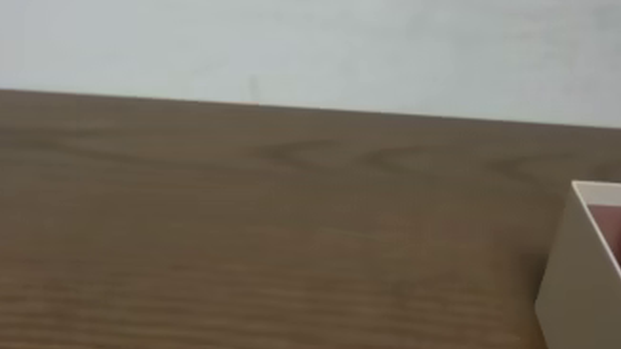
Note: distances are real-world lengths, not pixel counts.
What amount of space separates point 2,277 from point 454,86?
41.4 centimetres

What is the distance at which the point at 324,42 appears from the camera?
585 mm

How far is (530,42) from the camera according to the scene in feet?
1.88

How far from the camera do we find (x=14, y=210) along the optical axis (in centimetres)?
44.3

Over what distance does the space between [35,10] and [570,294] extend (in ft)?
1.67

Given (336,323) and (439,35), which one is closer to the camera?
(336,323)

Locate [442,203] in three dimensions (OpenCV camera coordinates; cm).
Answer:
(10.4, 2.2, 47.2)

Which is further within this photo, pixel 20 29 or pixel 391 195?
pixel 20 29

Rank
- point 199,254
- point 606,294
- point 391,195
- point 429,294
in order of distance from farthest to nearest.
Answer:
point 391,195, point 199,254, point 429,294, point 606,294

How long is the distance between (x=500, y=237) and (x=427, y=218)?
0.06 meters

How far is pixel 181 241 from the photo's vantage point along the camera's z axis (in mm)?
419

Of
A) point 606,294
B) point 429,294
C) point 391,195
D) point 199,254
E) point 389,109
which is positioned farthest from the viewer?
point 389,109

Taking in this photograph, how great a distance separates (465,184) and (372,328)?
0.20 m

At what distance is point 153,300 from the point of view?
14.43 inches

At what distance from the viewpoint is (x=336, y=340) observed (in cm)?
34.0

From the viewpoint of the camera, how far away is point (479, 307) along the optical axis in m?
0.37

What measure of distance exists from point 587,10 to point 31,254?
499 mm

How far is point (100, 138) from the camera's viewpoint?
54.2 centimetres

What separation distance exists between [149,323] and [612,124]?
49.7 cm

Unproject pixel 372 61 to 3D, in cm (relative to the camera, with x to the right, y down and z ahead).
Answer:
(6.1, -10.6, 59.1)

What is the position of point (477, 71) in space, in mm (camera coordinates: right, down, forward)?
(163, -100, 591)

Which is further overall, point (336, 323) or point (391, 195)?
point (391, 195)

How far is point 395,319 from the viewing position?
355 mm
